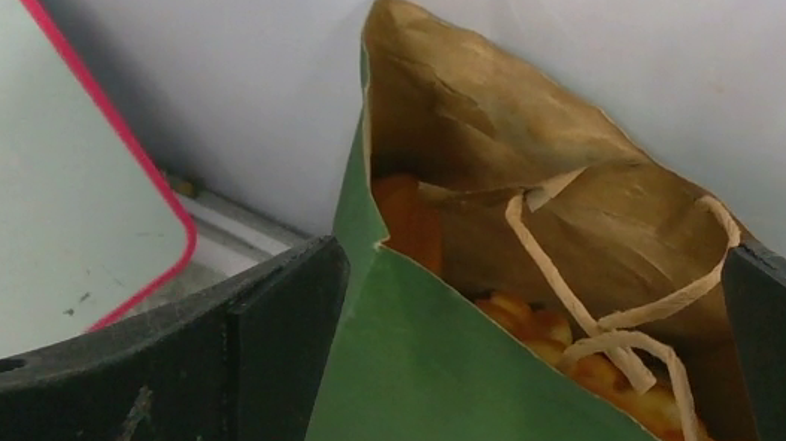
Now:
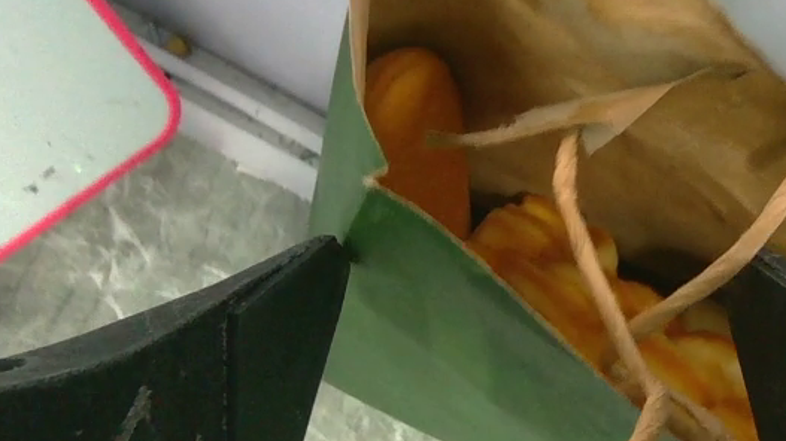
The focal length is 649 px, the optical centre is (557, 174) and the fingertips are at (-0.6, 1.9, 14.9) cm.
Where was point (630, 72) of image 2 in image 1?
[560, 170]
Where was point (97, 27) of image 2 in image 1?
[131, 167]
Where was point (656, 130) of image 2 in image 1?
[586, 217]
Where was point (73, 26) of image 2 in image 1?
[117, 171]
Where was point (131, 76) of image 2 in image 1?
[158, 211]
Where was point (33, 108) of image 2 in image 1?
[78, 241]
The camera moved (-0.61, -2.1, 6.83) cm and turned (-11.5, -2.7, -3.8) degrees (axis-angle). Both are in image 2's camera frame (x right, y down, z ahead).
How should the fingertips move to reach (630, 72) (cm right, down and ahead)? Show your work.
Same point in image 1: (560, 170)
Lens distortion: small
Corrected for the turn = (560, 170) rotated by (11.5, 2.7, 3.8) degrees = (596, 39)
Parallax in x = 596 - 630 = -34 px
Pixels from centre = 596 - 557 = 39 px
Depth = (focal length * move right - pixels from centre * move ahead) / parallax = (649 * (-0.61) - 39 * 6.83) / (-34) = (-395.89 - 266.37) / (-34) = -662.26 / (-34) = 19.5 cm
Right of the camera = (x - centre x) * depth / focal length = (630 - 557) * 19.5 / 649 = 2.2 cm
Down from the camera = (y - centre y) * depth / focal length = (72 - 174) * 19.5 / 649 = -3.1 cm
Offset = (right, down, depth) - fingertips = (2.2, -3.1, 19.5) - (-0.6, 1.9, 14.9) = (2.8, -5.0, 4.6) cm
Between the fingers? no
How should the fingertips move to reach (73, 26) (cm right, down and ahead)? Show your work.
Same point in image 1: (117, 171)
Lens distortion: small
Corrected for the turn = (117, 171) rotated by (11.5, 2.7, 3.8) degrees = (155, 13)
Parallax in x = 155 - 73 = 82 px
Pixels from centre = 155 - 557 = -402 px
Depth = (focal length * move right - pixels from centre * move ahead) / parallax = (649 * (-0.61) - (-402) * 6.83) / 82 = (-395.89 - (-2745.66)) / 82 = 2349.77 / 82 = 28.7 cm
Right of the camera ≈ -21.7 cm
Down from the camera ≈ -6.6 cm
Offset = (right, down, depth) - fingertips = (-21.7, -6.6, 28.7) - (-0.6, 1.9, 14.9) = (-21.1, -8.5, 13.8) cm
Between the fingers? no
